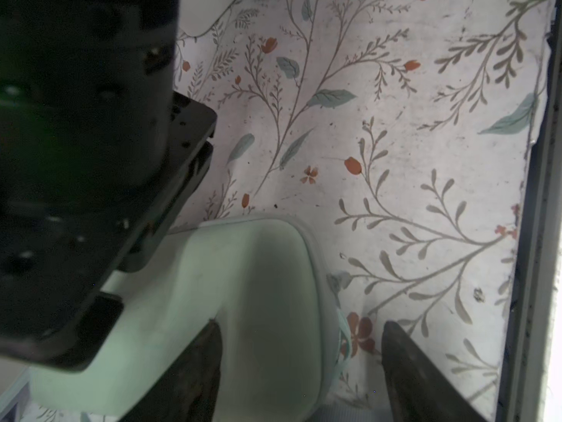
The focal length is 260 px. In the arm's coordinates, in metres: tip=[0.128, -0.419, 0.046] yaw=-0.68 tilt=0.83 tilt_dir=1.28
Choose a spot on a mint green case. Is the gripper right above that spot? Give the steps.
Mint green case: at (256, 280)
Going straight down, the gripper lands at: (317, 329)
Error right in the picture ~ -0.026 m
Error up in the picture ~ 0.018 m
Picture right, in the arm's axes = (cos(yaw), sin(yaw)) = (cos(-0.68), sin(-0.68)) = (0.778, -0.629)
Picture up, in the arm's axes = (-sin(yaw), cos(yaw)) = (0.629, 0.778)
Move = error right * picture right + error up * picture up = -0.026 * (0.778, -0.629) + 0.018 * (0.629, 0.778) = (-0.009, 0.030) m
Goal = tip + move = (0.128, -0.419) + (-0.009, 0.030) = (0.119, -0.389) m
Length of the move = sqrt((-0.009)**2 + 0.030**2) = 0.031 m
Lined up (within 0.02 m)? 0.031 >= 0.02, so no
